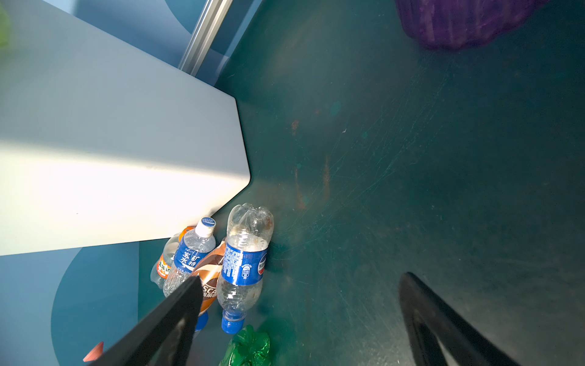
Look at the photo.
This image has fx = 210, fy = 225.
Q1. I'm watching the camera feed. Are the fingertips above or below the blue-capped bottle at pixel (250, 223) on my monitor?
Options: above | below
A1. below

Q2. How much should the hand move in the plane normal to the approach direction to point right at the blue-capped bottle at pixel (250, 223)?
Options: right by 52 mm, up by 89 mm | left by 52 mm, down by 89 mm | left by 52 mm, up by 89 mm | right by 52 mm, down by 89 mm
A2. left by 52 mm, down by 89 mm

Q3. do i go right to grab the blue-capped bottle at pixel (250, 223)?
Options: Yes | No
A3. No

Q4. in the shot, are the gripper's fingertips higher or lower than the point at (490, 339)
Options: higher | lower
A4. higher

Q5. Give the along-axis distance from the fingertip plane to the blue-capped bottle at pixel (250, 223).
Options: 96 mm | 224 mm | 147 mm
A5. 147 mm

